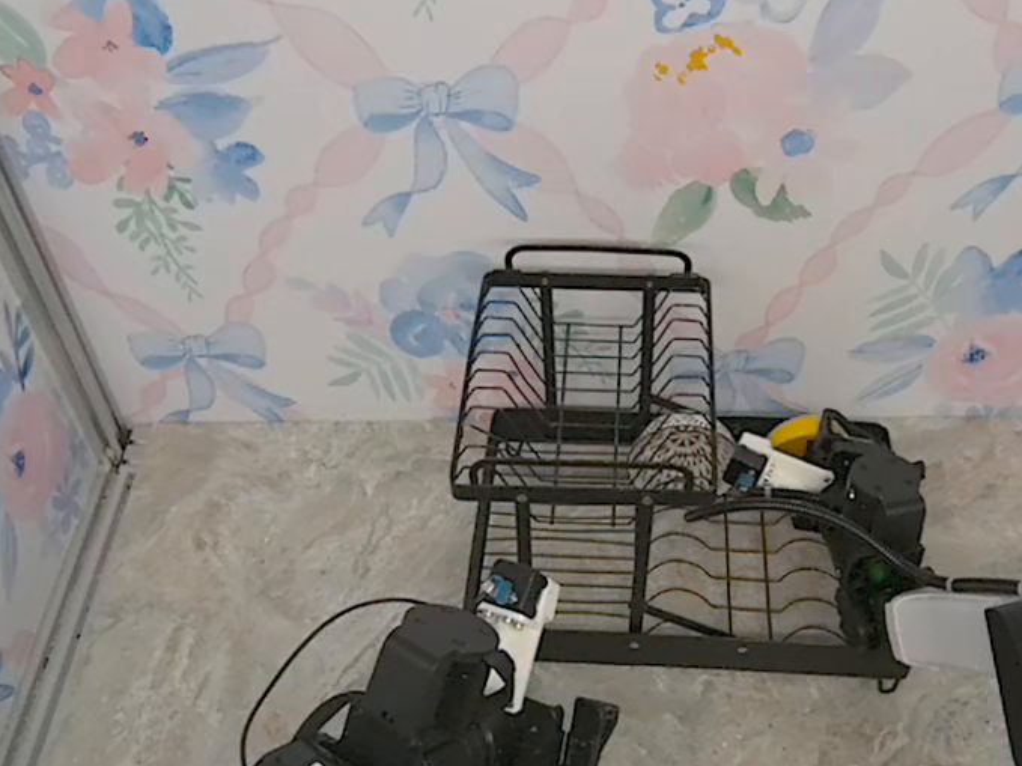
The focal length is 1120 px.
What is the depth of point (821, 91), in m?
0.972
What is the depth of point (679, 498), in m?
0.855
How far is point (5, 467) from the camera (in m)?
1.073
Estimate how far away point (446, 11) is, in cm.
92.3
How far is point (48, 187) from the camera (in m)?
1.028
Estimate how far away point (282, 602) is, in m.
1.091
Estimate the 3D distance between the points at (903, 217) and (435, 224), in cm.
44.5
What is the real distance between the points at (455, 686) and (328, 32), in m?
0.611
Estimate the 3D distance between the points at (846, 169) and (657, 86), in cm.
19.3
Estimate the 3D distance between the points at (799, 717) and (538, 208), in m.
0.530
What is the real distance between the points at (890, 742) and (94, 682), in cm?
72.7
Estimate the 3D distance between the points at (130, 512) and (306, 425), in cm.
20.6
